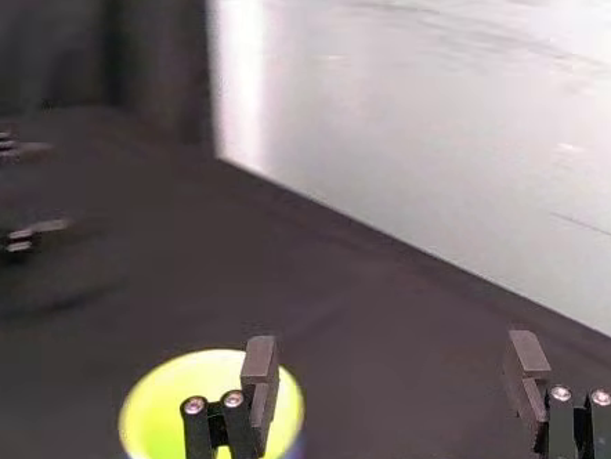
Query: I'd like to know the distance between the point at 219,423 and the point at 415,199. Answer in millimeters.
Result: Approximately 707 mm
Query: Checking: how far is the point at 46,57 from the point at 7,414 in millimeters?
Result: Approximately 585 mm
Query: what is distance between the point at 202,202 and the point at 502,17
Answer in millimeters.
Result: Approximately 413 mm
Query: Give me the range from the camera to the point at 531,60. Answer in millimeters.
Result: Approximately 626 mm
